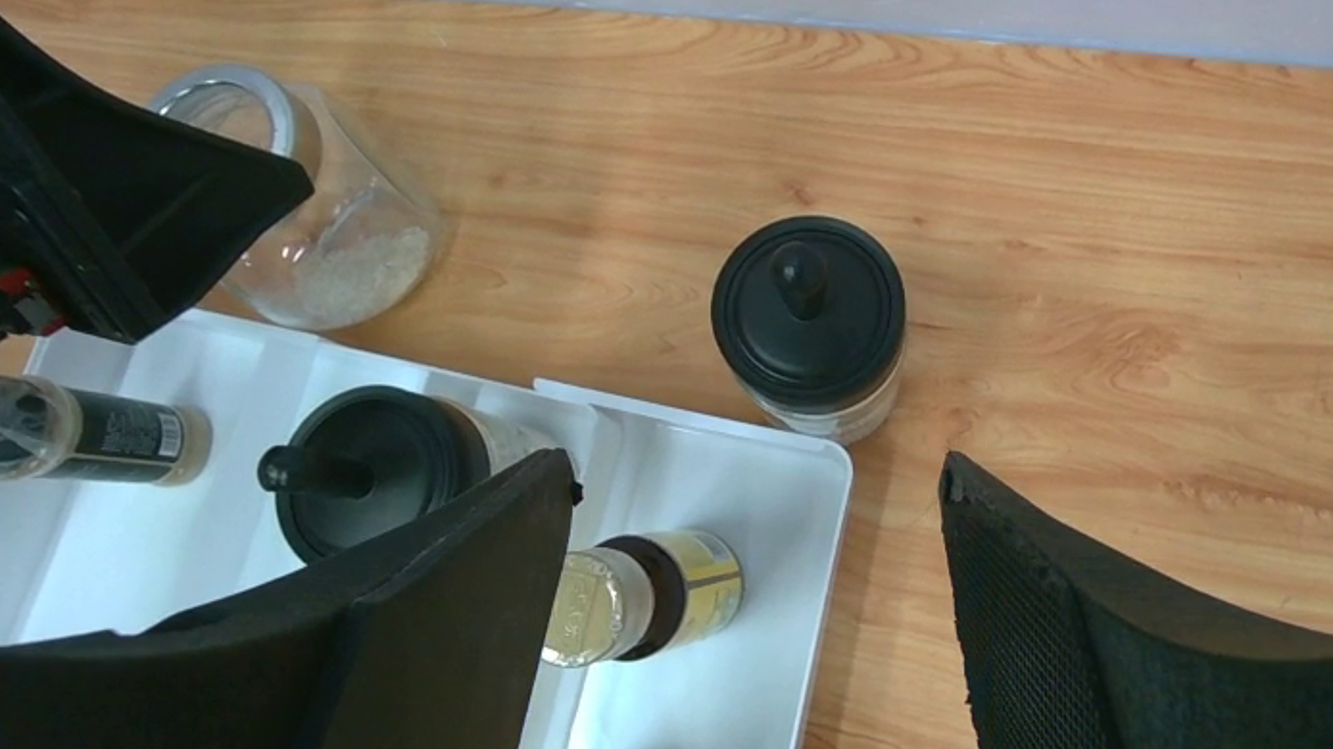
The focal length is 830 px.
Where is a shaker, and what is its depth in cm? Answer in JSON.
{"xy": [807, 314], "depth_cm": 25.1}
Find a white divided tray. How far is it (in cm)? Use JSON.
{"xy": [100, 554], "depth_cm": 38.3}
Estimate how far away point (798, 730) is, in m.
0.305
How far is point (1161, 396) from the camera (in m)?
0.348
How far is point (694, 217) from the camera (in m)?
0.390
